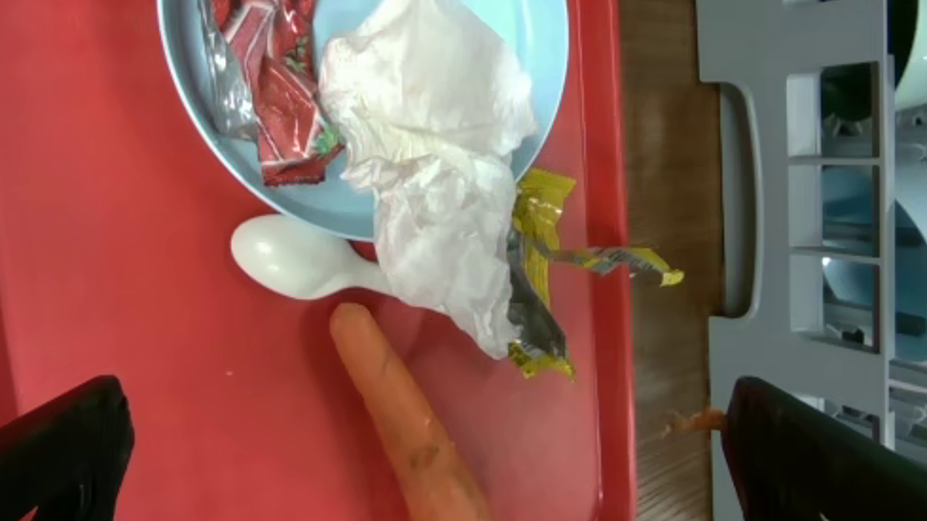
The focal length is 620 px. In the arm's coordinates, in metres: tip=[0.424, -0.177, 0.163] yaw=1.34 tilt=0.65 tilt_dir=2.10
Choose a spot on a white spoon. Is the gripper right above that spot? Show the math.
White spoon: at (290, 256)
Where the gripper would land: (220, 263)
Error right in the picture: about 0.026 m
Error up in the picture: about 0.003 m
Picture right, in the arm's axes = (cos(yaw), sin(yaw)) = (cos(1.34), sin(1.34)) = (0.229, 0.973)
Picture up, in the arm's axes = (-sin(yaw), cos(yaw)) = (-0.973, 0.229)
Move = error right * picture right + error up * picture up = 0.026 * (0.229, 0.973) + 0.003 * (-0.973, 0.229) = (0.003, 0.026) m
New position = tip + move = (0.424, -0.177) + (0.003, 0.026) = (0.427, -0.151) m
Distance to move = sqrt(0.003^2 + 0.026^2) = 0.026 m
Lined up (within 0.02 m)? 0.026 >= 0.02, so no
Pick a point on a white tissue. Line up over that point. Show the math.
White tissue: at (425, 86)
Where the gripper would land: (220, 263)
Error right in the picture: about 0.065 m
Error up in the picture: about 0.070 m
Picture right, in the arm's axes = (cos(yaw), sin(yaw)) = (cos(1.34), sin(1.34)) = (0.229, 0.973)
Picture up, in the arm's axes = (-sin(yaw), cos(yaw)) = (-0.973, 0.229)
Move = error right * picture right + error up * picture up = 0.065 * (0.229, 0.973) + 0.070 * (-0.973, 0.229) = (-0.053, 0.079) m
New position = tip + move = (0.424, -0.177) + (-0.053, 0.079) = (0.371, -0.098) m
Distance to move = sqrt((-0.053)^2 + 0.079^2) = 0.095 m
Lined up already (within 0.02 m)? 0.095 >= 0.02, so no
